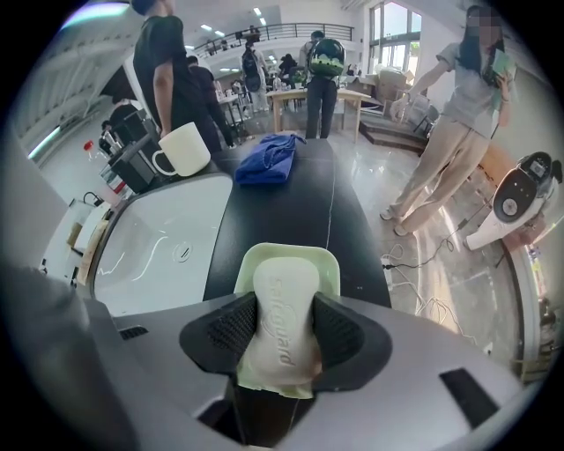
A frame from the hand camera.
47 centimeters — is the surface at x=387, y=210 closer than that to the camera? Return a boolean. False
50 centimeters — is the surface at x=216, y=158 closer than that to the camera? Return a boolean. True
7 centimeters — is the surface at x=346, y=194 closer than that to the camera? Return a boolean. False
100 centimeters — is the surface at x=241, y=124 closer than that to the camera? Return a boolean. False
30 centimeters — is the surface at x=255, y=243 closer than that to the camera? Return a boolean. True
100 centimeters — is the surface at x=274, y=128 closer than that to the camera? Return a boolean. False
